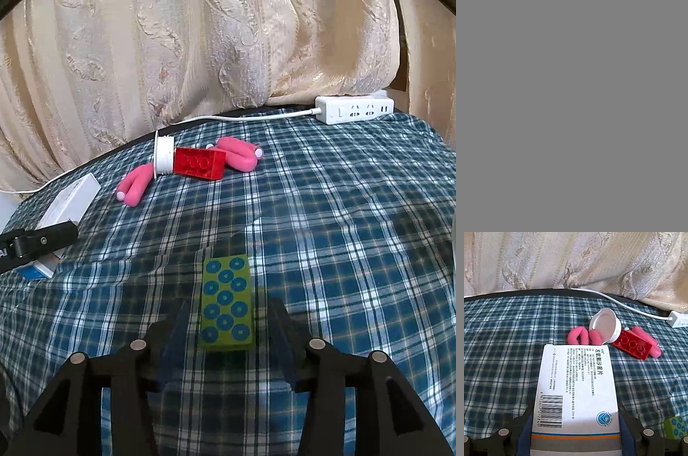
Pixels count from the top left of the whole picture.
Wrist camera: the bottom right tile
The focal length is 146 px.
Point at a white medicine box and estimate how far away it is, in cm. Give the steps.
Pixel: (575, 394)
Opposite edges: (534, 401), (617, 403)
Apparent size = sqrt((617 - 534)**2 + (403 - 401)**2) = 83 px
Real size ~ 6.3 cm
Distance = focal length * real size / apparent size = 146 * 6.3 / 83 = 11.1 cm
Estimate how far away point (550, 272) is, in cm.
32.2
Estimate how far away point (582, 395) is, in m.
0.108
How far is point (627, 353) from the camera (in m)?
0.248
